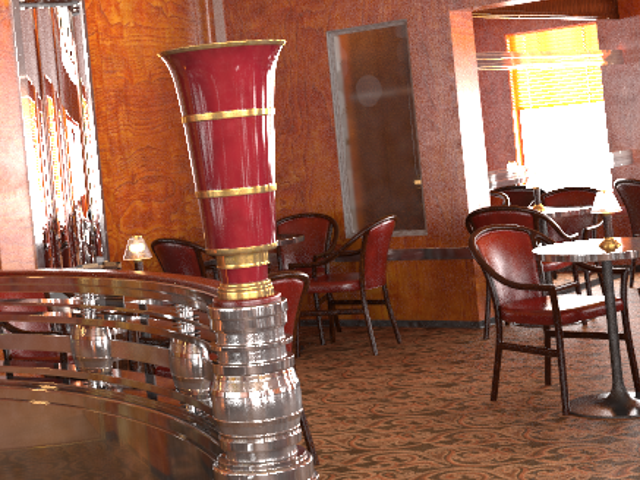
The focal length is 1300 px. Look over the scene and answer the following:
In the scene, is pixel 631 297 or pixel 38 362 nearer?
pixel 38 362

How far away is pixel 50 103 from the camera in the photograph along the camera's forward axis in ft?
25.3

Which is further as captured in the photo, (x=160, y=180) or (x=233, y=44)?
(x=160, y=180)

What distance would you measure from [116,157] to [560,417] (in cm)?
358

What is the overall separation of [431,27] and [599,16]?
7.82 feet

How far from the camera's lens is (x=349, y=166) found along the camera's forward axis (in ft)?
29.5

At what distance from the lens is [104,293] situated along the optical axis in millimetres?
5183

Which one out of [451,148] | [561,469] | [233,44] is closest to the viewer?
[233,44]

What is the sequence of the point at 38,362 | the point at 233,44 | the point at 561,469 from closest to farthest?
the point at 233,44, the point at 561,469, the point at 38,362

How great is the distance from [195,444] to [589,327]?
421 centimetres

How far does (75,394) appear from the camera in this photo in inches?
212

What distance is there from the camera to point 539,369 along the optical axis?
22.8 ft

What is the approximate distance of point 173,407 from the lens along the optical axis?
4822mm

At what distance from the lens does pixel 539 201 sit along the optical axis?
8481mm

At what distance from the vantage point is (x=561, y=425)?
224 inches

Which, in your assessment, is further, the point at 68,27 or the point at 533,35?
the point at 533,35

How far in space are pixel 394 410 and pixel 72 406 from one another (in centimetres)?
163

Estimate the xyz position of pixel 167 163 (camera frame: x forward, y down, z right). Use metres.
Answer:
(8.79, -0.52, -1.04)

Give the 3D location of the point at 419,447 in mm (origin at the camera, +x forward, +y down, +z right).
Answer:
(5512, 858, 411)

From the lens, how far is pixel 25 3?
7576 mm

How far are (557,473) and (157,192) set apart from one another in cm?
436

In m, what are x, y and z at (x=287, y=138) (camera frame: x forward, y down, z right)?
(9.19, -0.72, -0.23)

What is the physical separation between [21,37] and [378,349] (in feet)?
9.36
